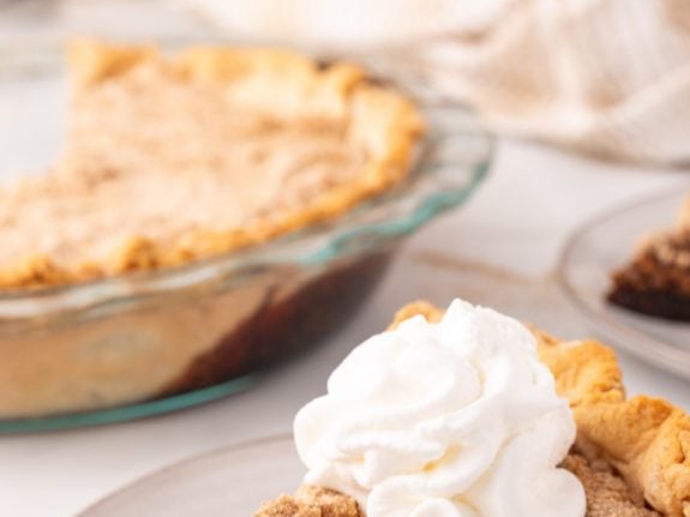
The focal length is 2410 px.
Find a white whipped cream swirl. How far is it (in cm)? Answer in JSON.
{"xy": [449, 437], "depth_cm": 42.2}
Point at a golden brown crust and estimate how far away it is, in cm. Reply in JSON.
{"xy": [639, 440], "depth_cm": 45.1}
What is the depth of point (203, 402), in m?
0.563
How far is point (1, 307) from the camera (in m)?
0.503
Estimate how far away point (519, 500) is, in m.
0.421
